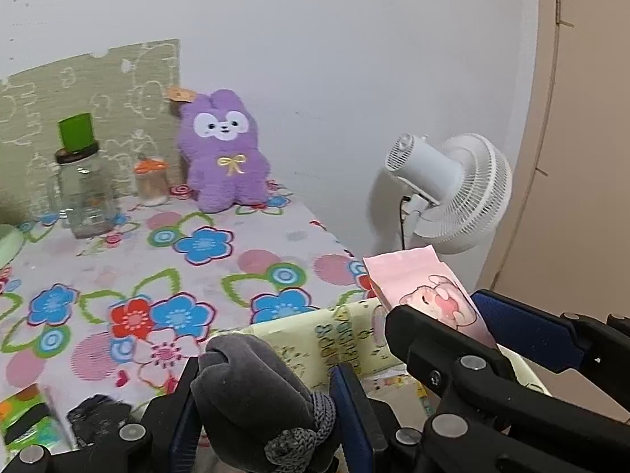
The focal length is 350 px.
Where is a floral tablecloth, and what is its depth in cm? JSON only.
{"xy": [128, 279], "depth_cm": 41.1}
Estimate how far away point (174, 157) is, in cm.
61.6
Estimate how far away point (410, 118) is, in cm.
73.6
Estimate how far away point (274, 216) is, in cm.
53.2
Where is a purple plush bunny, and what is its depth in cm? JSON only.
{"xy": [224, 149], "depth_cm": 51.9}
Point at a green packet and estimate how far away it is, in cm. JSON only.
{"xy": [30, 420], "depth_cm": 22.5}
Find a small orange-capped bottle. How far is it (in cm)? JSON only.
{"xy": [152, 180], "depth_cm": 54.3}
